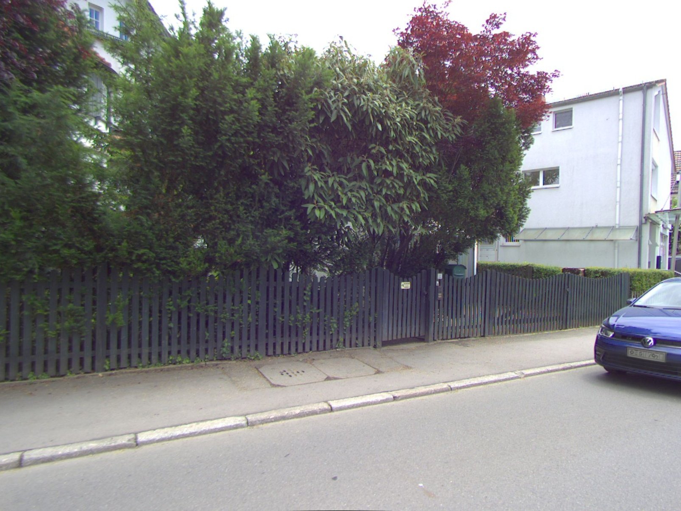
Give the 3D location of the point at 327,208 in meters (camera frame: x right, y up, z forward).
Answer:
(-0.18, 0.64, 5.98)

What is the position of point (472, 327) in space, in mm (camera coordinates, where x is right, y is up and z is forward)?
(2699, -1422, 8561)

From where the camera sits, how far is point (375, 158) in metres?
6.66

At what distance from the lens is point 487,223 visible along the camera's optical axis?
824 cm

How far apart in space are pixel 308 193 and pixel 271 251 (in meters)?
0.96

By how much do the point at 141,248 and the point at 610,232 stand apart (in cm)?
1939

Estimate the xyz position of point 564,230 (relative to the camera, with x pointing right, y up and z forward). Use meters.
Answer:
(10.55, 1.12, 19.68)

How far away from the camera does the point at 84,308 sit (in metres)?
5.21

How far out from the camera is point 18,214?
4.63 m

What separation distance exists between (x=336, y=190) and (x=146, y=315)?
3.09m

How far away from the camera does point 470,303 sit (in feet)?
27.5

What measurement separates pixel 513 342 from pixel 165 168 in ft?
21.1

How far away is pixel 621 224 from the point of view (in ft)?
60.6

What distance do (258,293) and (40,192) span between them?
2.89 metres

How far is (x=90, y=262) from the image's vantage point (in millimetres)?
5293

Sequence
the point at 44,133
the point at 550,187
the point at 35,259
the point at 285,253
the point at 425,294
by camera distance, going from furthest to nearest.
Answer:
the point at 550,187
the point at 425,294
the point at 285,253
the point at 35,259
the point at 44,133

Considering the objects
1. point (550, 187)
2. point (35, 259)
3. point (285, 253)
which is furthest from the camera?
point (550, 187)

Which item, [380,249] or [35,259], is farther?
[380,249]

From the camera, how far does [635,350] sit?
5935 millimetres

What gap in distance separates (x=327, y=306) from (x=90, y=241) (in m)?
3.87

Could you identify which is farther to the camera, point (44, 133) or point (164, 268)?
point (164, 268)

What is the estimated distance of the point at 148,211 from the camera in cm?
501
